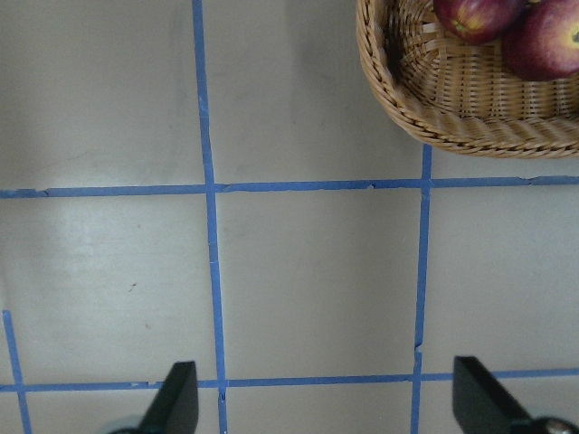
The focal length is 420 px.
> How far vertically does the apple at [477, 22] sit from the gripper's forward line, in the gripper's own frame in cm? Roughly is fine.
up: 21
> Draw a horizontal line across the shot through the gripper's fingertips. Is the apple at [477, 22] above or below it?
above
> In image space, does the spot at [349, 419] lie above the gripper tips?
no
